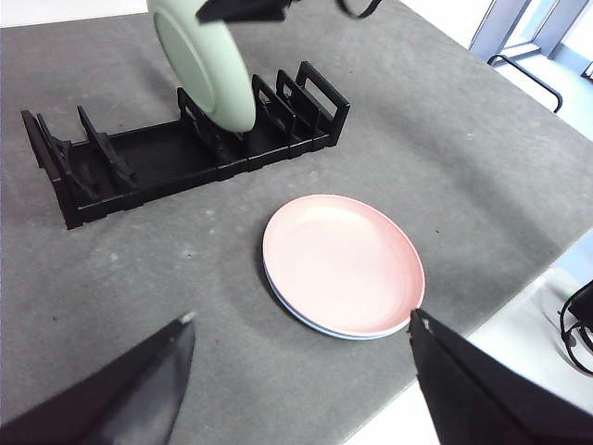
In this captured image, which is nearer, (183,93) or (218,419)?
(218,419)

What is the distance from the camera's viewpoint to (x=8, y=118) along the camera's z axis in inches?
22.09

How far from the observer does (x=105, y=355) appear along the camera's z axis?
401 millimetres

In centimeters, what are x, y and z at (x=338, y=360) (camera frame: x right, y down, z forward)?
(3.7, 14.7, 45.1)

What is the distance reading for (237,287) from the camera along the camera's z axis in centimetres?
47.8

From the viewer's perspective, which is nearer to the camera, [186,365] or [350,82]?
[186,365]

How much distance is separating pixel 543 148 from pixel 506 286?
0.39 meters

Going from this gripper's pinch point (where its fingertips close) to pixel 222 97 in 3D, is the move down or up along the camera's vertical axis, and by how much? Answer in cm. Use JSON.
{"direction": "up", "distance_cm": 16.3}

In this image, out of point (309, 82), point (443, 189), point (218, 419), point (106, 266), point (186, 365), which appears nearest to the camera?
point (186, 365)

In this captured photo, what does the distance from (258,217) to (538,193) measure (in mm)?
494

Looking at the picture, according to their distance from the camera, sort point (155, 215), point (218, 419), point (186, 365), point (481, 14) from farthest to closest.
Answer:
point (481, 14) → point (155, 215) → point (218, 419) → point (186, 365)

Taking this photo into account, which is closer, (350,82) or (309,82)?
(309,82)

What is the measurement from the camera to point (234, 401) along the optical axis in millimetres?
401

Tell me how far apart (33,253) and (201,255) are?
0.17 metres

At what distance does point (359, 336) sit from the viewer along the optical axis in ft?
1.47

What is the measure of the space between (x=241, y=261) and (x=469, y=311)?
0.29 m

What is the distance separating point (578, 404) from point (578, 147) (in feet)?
1.85

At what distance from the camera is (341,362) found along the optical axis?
450mm

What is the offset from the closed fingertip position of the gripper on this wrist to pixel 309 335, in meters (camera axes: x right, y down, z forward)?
(0.006, 0.093, 0.338)

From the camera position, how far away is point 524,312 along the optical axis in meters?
0.55

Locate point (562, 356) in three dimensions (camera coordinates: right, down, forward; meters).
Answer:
(0.318, 0.164, 0.519)

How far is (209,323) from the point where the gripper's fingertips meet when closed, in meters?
0.34

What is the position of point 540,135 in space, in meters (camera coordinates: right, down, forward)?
(0.473, -0.174, 0.845)

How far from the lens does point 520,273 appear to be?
0.59 metres

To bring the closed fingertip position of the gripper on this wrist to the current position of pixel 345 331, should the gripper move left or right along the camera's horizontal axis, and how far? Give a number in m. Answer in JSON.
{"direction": "right", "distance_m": 0.043}

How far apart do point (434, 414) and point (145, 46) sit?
0.78 meters

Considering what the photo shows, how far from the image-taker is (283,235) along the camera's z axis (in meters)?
0.52
